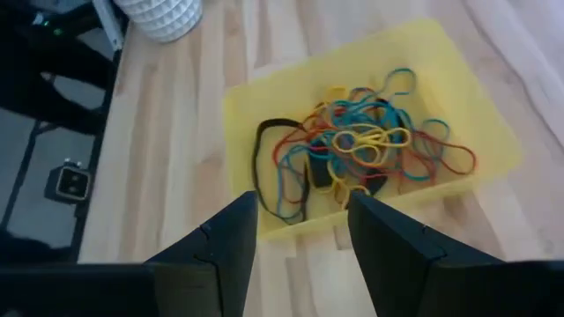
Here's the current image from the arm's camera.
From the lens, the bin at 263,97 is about 16.3 inches away.
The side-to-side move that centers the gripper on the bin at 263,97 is 1.4 inches left.
